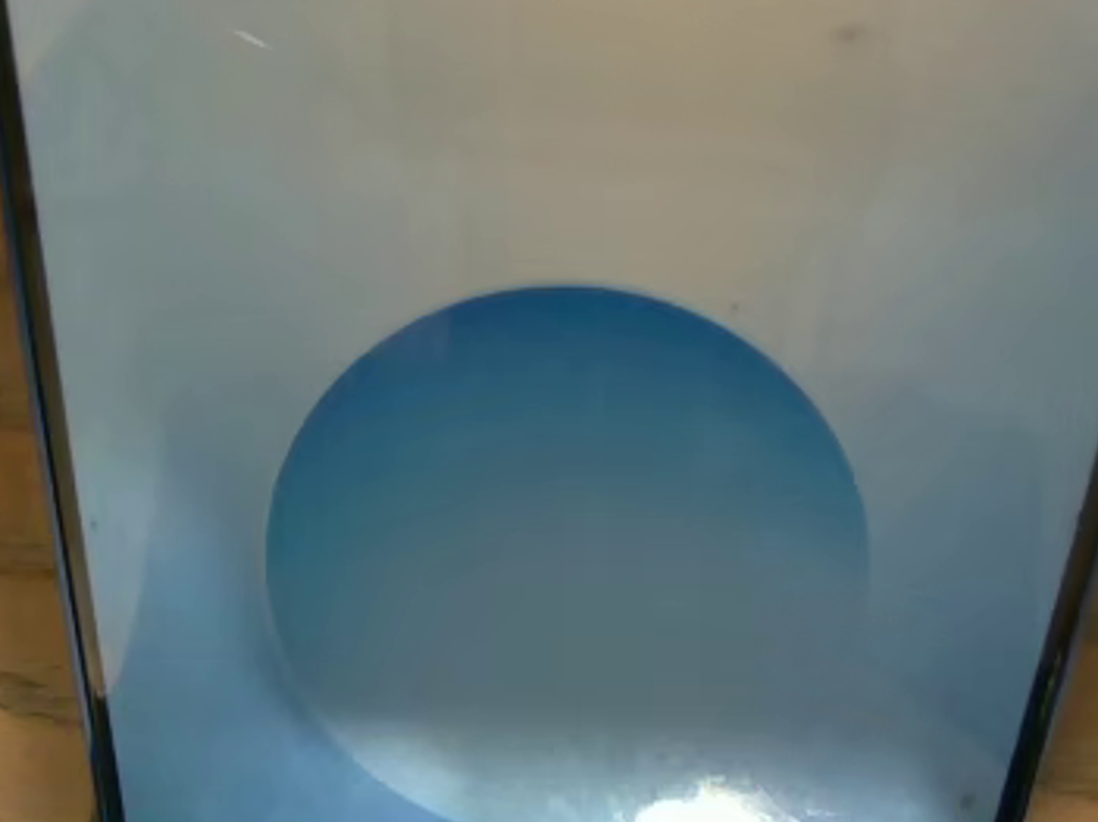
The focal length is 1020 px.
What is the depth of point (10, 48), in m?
0.07
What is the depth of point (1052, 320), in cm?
7.1
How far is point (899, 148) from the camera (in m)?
0.07
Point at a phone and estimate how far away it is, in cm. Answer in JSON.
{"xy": [592, 301], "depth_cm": 7.0}
